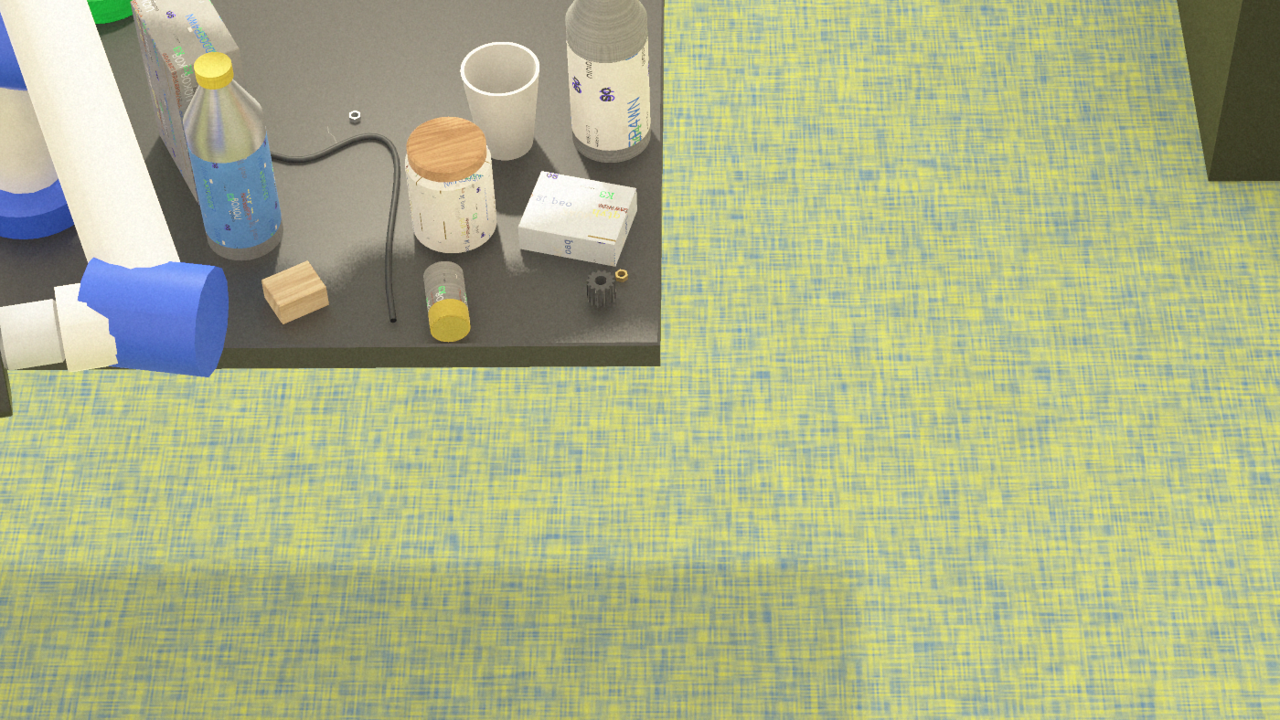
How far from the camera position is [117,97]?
2134 millimetres

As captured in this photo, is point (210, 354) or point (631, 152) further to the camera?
point (631, 152)

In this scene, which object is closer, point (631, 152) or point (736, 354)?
point (631, 152)

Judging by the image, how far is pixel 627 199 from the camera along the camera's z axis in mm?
2294

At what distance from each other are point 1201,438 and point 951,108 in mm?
589

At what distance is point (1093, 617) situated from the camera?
9.486 ft

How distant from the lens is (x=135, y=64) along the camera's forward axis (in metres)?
2.461

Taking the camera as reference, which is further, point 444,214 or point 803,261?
point 803,261

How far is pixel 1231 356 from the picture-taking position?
312.5 cm

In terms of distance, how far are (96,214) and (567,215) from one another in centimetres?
40.7

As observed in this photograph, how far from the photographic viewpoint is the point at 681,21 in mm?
3523

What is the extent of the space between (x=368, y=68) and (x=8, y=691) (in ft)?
2.786

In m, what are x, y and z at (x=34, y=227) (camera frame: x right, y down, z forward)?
(-0.513, -0.112, 2.306)

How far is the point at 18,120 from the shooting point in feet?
7.369

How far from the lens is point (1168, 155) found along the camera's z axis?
10.960ft

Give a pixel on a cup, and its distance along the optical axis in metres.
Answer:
(503,96), 2.298 metres

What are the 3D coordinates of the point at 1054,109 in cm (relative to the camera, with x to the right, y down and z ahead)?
(51.8, -31.4, 339.9)

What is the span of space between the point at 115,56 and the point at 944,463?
3.498 ft
